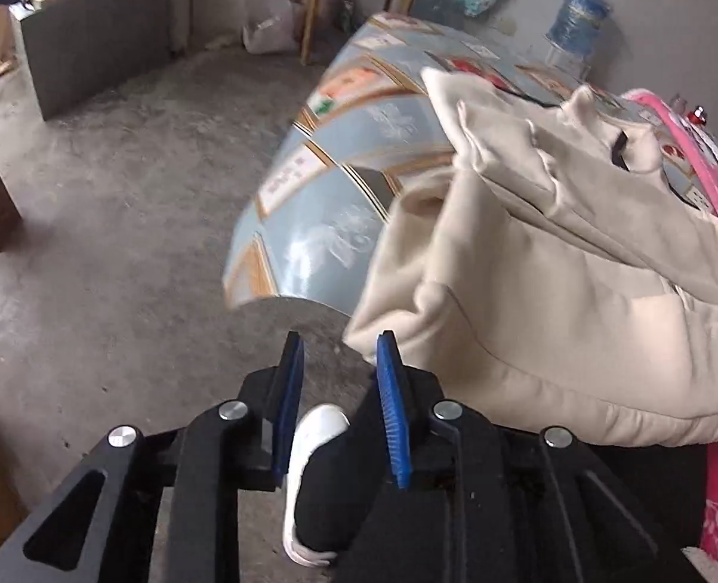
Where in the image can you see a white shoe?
(321, 426)

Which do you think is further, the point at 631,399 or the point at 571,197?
the point at 571,197

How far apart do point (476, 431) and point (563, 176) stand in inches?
10.42

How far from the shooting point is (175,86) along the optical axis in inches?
39.61

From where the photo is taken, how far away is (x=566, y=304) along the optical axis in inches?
7.87

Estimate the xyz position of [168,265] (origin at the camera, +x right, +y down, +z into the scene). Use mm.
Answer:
(-393, -47, 683)

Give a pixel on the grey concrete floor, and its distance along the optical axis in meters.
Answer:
(99,170), 0.752 meters

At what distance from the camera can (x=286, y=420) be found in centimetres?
8.3

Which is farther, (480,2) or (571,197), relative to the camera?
(480,2)

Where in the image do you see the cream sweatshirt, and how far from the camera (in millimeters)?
[566, 279], 208 millimeters

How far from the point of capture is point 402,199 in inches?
8.16

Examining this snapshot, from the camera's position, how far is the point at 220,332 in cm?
64.7

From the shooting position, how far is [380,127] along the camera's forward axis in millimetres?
273

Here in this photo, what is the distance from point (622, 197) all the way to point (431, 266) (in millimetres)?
293

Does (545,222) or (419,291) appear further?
(545,222)

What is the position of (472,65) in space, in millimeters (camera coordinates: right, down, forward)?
(165, -313, 427)

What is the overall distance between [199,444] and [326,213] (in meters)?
0.176

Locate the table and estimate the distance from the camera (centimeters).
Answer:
(338, 170), 24.5 centimeters

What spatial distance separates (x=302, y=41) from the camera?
3.899 feet

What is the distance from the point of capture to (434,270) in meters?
0.164

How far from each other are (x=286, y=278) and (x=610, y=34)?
2.350m
